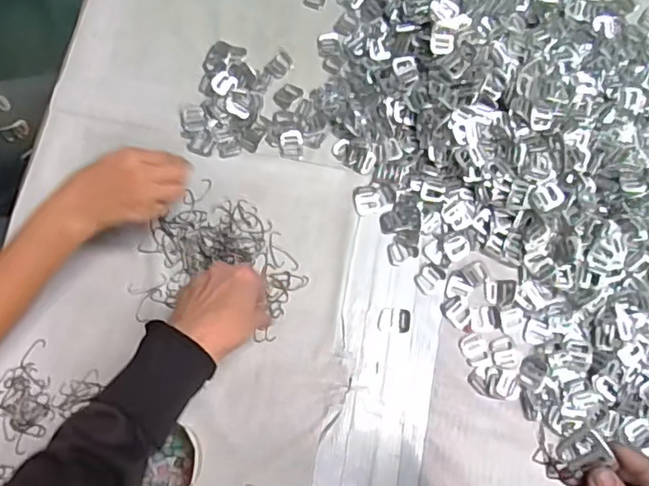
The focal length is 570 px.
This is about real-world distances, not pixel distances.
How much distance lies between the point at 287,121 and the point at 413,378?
0.330 meters

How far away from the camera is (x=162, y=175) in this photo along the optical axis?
560mm

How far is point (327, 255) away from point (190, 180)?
0.590 feet

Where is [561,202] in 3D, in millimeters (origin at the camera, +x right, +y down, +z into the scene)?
(260, -44, 631)

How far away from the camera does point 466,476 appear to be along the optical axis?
56.6 centimetres

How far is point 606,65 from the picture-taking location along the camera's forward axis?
70.6 centimetres

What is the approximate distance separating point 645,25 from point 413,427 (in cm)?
60.9

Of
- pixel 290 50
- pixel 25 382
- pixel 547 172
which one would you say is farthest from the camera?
pixel 290 50

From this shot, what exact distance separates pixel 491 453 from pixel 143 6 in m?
0.664

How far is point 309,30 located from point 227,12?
0.106 meters

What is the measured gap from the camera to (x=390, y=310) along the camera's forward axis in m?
0.617

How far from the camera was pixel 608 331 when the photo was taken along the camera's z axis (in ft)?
1.982

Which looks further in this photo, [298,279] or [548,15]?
[548,15]

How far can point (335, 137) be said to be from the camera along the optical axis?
0.678 metres

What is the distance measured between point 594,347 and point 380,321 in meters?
0.227

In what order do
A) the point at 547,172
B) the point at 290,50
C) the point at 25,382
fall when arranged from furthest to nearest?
the point at 290,50 > the point at 547,172 > the point at 25,382

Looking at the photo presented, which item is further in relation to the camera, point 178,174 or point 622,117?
point 622,117

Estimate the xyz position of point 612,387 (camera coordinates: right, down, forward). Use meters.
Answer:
(0.299, 0.150, 0.594)

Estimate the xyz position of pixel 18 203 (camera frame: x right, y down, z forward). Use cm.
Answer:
(-33.6, -4.4, 62.9)

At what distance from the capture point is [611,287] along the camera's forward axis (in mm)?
625

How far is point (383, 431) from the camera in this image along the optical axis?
57.8cm

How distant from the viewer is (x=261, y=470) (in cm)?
56.0

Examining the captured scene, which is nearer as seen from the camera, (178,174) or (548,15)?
(178,174)
